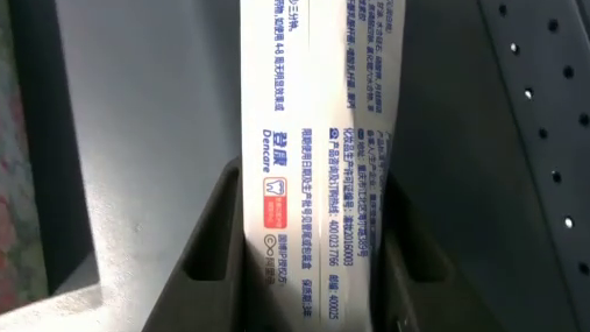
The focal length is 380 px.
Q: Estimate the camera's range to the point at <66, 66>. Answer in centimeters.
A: The camera is 17.5 cm from the point at <66, 66>.
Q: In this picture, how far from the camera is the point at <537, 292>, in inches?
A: It's about 8.3 in away.
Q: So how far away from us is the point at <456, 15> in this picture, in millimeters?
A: Approximately 225 mm.
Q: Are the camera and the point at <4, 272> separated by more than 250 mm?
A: No
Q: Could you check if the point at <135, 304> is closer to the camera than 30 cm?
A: Yes
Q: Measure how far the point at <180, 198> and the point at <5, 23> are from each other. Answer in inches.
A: 4.4 in or so.
